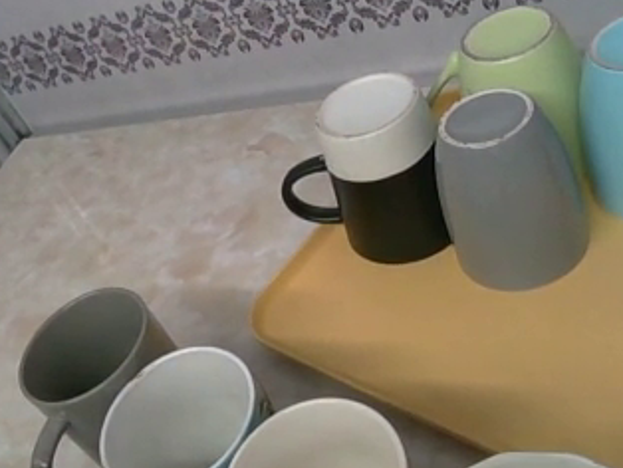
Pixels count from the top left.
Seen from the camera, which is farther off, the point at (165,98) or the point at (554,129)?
point at (165,98)

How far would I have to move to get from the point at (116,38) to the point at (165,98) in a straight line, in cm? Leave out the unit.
8.2

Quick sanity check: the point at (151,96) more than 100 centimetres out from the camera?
No

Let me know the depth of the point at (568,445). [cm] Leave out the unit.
39.7

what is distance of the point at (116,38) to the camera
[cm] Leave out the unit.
80.4

